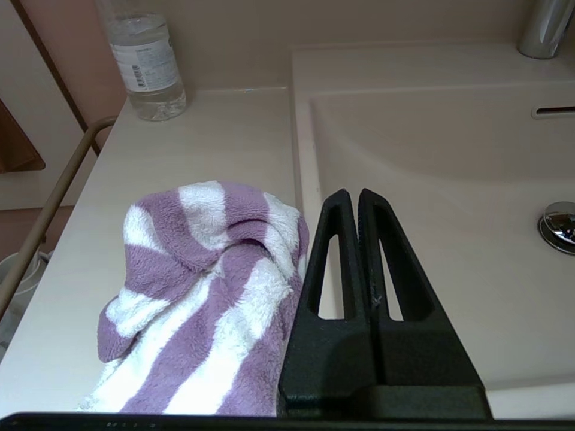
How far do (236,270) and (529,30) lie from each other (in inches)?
17.80

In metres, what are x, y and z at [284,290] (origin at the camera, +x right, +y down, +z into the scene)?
(-0.002, 0.045, 0.235)

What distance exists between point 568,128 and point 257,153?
0.38 meters

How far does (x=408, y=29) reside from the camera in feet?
1.62

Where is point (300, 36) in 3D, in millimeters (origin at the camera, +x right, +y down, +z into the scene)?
(18, -233, 507)

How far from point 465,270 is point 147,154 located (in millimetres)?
363

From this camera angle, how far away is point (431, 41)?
1.591ft

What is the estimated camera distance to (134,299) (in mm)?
230

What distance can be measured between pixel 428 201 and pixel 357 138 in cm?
11.0

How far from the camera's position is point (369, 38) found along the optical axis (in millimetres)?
496

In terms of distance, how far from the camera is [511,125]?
1.463ft

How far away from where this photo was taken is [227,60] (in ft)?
1.73

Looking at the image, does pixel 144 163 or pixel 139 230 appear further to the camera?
pixel 144 163

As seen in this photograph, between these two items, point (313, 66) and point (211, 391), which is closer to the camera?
point (211, 391)

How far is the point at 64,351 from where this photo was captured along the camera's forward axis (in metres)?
0.29

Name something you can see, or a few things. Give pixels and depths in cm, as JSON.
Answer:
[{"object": "beige counter", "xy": [205, 138], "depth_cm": 46.5}, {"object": "sink basin", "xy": [475, 167], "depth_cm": 46.0}, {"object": "chrome faucet", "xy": [544, 27], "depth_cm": 42.8}, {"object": "purple-and-white striped towel", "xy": [199, 281], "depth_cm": 25.0}, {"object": "chrome drain plug", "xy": [573, 225], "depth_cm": 38.5}]

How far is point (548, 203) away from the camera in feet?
1.38

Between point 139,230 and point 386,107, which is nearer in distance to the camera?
point 139,230
